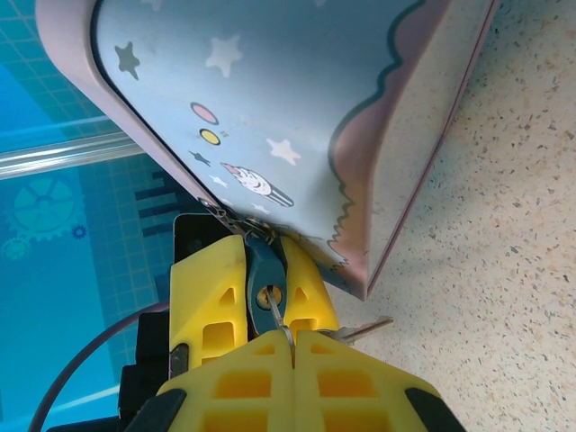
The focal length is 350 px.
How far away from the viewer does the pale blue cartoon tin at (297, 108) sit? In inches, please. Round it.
2 in.
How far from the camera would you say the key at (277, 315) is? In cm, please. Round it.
11 cm.
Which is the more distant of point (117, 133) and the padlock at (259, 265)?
Point (117, 133).
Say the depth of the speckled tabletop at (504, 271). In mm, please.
206 mm.
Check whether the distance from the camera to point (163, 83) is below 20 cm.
Yes.
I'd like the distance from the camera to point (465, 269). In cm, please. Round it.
24 cm.
